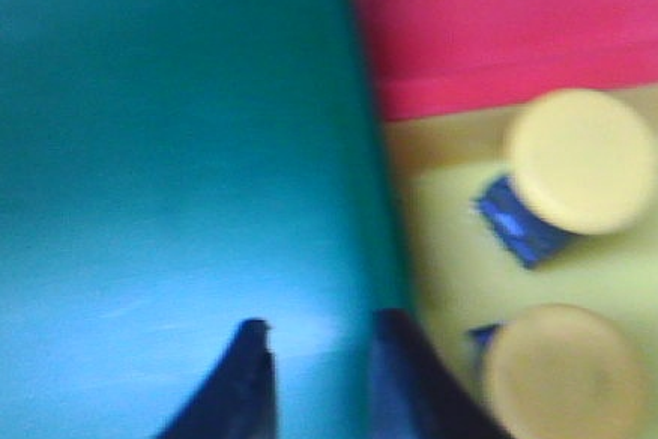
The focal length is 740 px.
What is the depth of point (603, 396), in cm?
17.7
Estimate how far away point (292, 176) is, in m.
0.206
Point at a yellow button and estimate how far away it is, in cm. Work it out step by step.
Position in the image: (583, 157)
Endpoints: (510, 161), (657, 161)
Size in pixels = 657 - 510 = 147 px
Actual size ~ 3.6 cm
Distance from the camera = focal length * actual size / size in pixels = 740 * 3.6 / 147 = 18.1 cm
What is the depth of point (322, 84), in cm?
21.2
